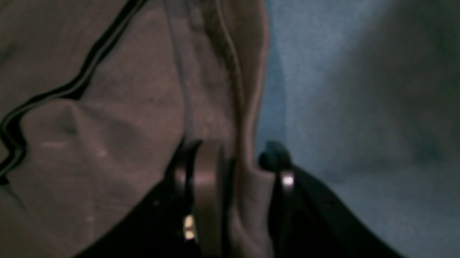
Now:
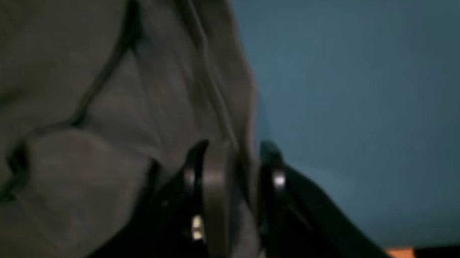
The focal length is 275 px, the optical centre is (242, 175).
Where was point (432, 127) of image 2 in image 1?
out of view
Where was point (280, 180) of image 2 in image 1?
on the gripper
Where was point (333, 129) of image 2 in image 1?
out of view
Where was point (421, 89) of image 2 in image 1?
out of view
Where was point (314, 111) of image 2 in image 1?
out of view
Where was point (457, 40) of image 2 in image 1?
out of view
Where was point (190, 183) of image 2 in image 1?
on the gripper
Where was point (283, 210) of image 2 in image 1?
on the gripper
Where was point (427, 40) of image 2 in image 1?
out of view
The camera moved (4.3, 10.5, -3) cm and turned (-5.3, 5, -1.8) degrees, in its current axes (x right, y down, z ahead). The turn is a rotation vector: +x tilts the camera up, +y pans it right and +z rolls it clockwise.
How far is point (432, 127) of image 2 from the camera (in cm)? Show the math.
In image 1: out of view, so can't triangulate
Depth ~ 13.0 cm
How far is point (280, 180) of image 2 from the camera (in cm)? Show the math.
In image 1: it moves with the camera, so can't triangulate
Depth ~ 8.8 cm
